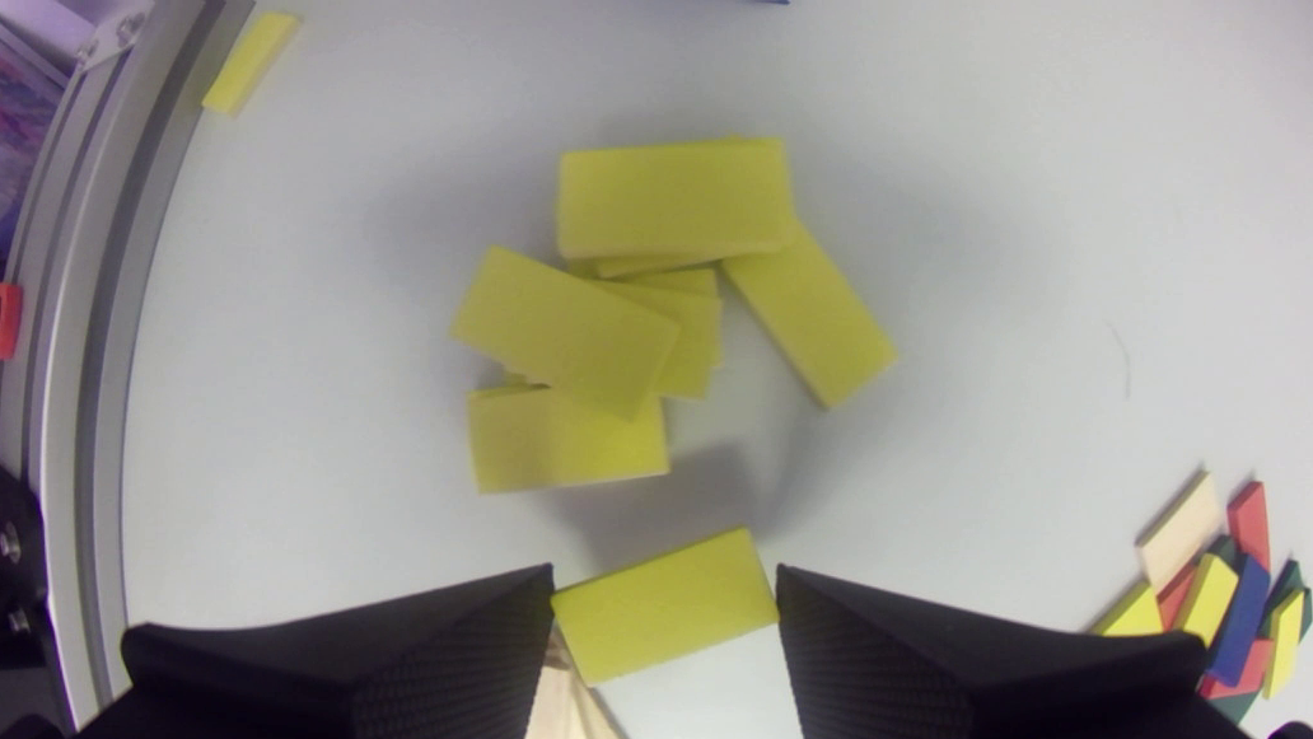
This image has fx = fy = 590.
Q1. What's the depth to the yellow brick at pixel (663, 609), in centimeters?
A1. around 13.0 cm

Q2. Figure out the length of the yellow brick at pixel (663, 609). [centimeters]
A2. around 4.9 cm

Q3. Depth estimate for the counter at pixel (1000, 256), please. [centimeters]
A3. around 12.9 cm

